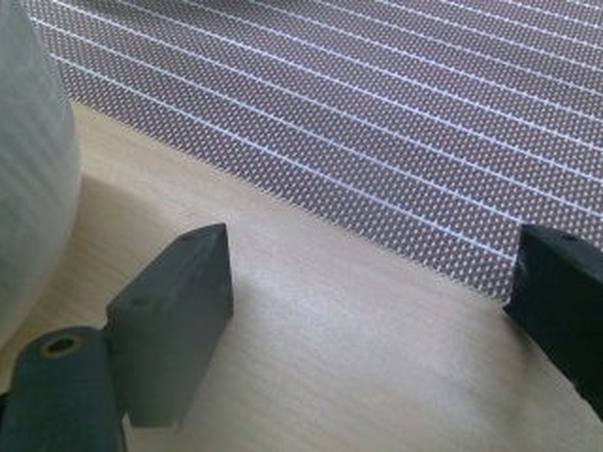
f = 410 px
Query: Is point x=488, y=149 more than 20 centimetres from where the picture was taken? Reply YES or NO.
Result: NO
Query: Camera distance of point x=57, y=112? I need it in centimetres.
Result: About 8.1 centimetres
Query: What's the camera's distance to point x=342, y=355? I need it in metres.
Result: About 0.099 metres
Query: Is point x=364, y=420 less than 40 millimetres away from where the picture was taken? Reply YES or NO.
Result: NO
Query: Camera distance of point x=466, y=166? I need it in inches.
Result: About 4.8 inches
